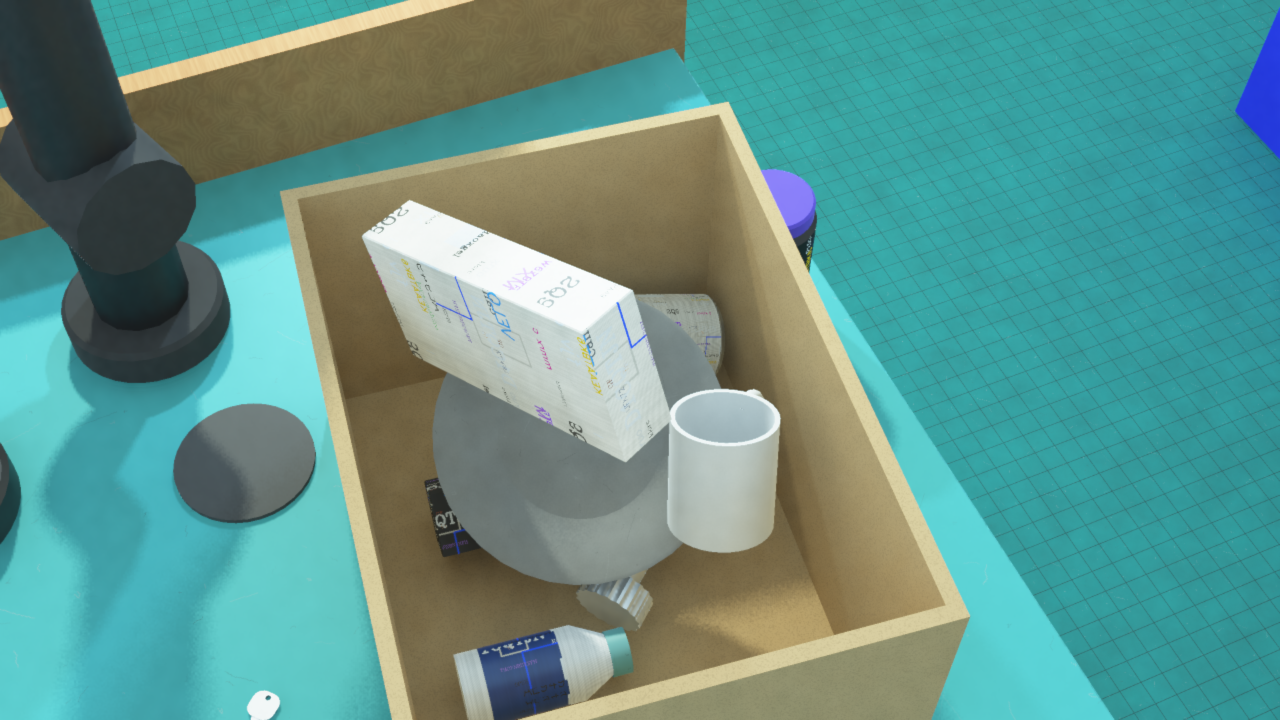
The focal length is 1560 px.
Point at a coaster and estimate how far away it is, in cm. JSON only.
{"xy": [244, 463], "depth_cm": 112.4}
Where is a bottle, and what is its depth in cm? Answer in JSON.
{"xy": [540, 671], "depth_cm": 97.8}
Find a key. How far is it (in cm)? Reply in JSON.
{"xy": [263, 706], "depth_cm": 101.2}
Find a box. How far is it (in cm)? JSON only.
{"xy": [522, 327], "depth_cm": 86.5}
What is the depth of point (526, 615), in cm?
105.4
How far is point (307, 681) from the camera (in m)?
1.026
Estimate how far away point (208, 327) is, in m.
1.166
